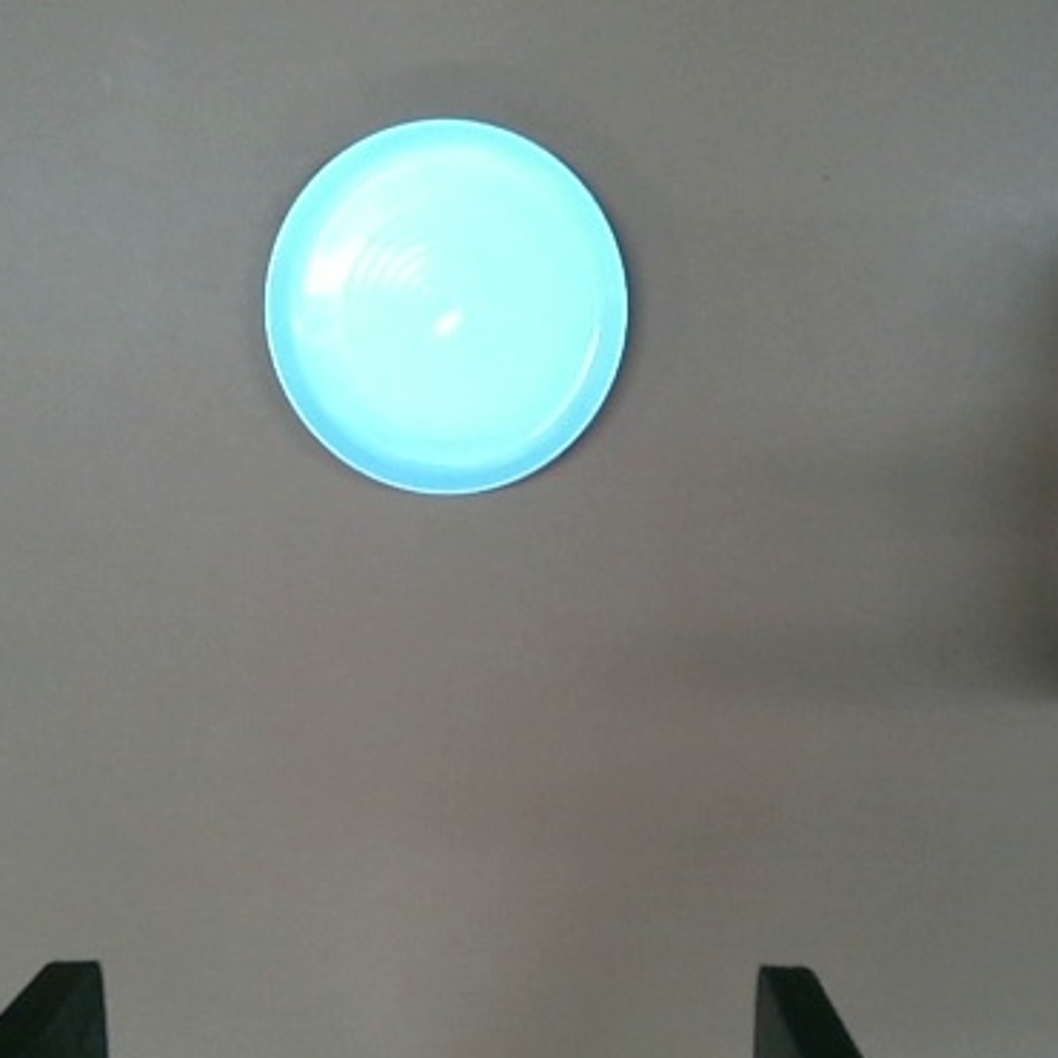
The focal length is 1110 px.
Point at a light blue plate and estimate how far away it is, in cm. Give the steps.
Position in the image: (443, 298)
Edge pixels: (446, 121), (446, 491)
Apparent span = 491 - 121 = 370 px
Real span ≈ 18.4 cm
Depth = focal length * real span / apparent span = 1110 * 18.4 / 370 = 55.2 cm
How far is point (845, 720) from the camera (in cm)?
62.0
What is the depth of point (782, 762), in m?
0.628
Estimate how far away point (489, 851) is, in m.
0.649
